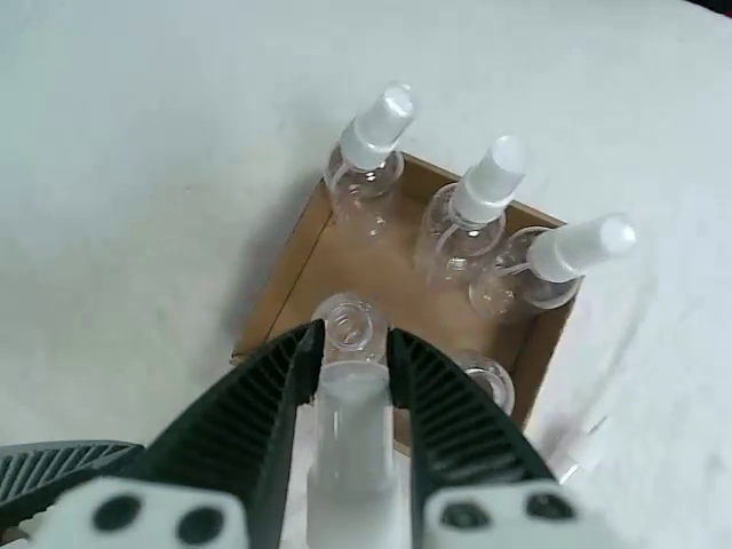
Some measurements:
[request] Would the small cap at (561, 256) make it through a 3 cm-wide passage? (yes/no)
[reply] Yes
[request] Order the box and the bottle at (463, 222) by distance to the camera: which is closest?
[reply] bottle
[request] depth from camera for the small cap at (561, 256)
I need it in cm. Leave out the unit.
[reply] 22.9
